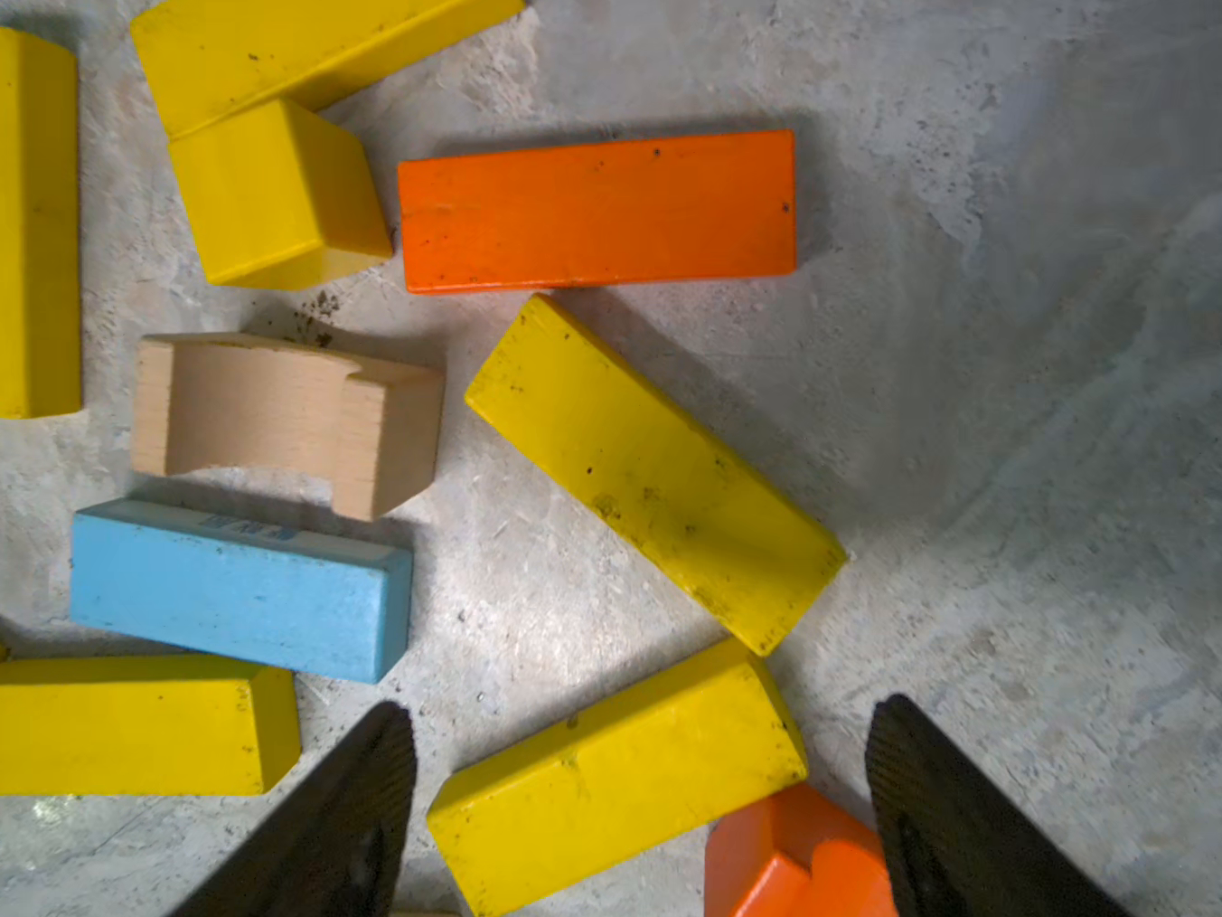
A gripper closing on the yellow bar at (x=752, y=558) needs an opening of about 3.0 cm.
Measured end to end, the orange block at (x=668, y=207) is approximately 8.9 cm.
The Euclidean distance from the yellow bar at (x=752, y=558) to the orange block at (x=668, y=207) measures 7.6 cm.
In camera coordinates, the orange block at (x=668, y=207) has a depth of 13.4 cm.
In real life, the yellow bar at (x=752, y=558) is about 9.0 cm long.
